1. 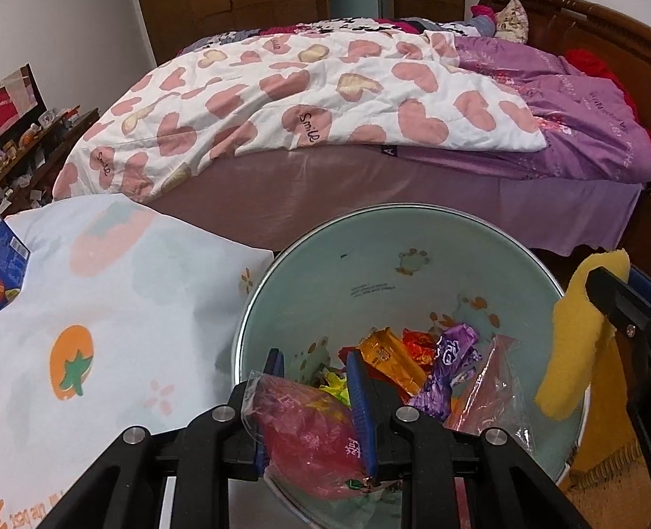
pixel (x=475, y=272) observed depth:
23 cm
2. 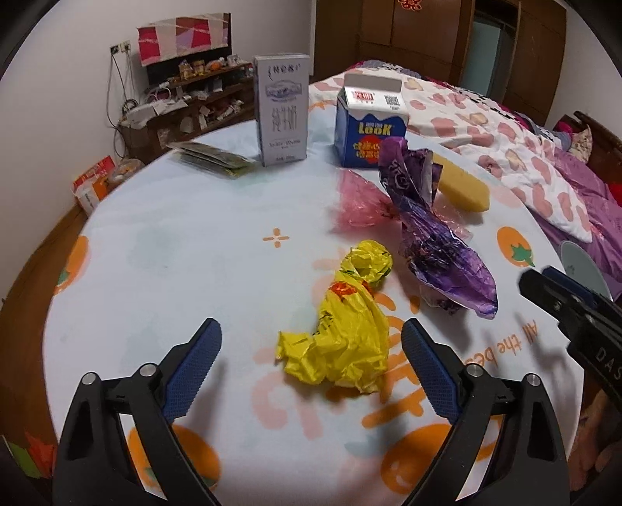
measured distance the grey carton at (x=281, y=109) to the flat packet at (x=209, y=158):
10 cm
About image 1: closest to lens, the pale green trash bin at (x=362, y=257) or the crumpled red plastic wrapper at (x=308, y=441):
the crumpled red plastic wrapper
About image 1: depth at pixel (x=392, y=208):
22 cm
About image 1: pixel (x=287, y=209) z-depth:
68 cm
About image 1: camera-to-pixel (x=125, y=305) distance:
16 cm
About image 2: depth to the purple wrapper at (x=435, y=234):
14 cm
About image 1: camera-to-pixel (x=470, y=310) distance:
25 cm
